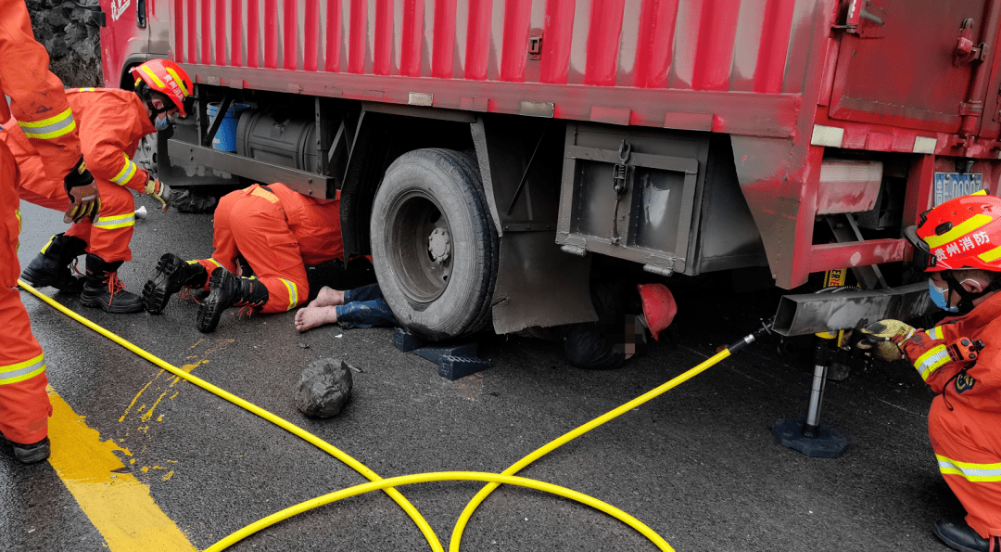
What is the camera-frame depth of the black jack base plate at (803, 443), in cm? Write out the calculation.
Edge pixels: (771, 427), (848, 447)
Actual span across the view: about 34.5 cm
Span in pixels = sqrt((848 - 771)^2 + (447 - 427)^2) = 80 px
Focal length: about 700 px
Distance = focal length * actual span / span in pixels = 700 * 34.5 / 80 = 301.9 cm
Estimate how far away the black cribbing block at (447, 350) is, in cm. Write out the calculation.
Edge pixels: (414, 352), (477, 347)
Actual span across the view: about 34.2 cm
Span in pixels = sqrt((477 - 414)^2 + (352 - 347)^2) = 63 px
Distance = focal length * actual span / span in pixels = 700 * 34.2 / 63 = 380.0 cm
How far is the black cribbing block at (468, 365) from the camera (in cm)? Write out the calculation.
Edge pixels: (439, 360), (492, 365)
Actual span across the view: about 27.5 cm
Span in pixels = sqrt((492 - 439)^2 + (365 - 360)^2) = 53 px
Distance = focal length * actual span / span in pixels = 700 * 27.5 / 53 = 363.2 cm
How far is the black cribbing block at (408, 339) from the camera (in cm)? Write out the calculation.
Edge pixels: (394, 329), (425, 346)
Actual span across the view: about 19.8 cm
Span in pixels = sqrt((425 - 394)^2 + (346 - 329)^2) = 35 px
Distance = focal length * actual span / span in pixels = 700 * 19.8 / 35 = 396.0 cm
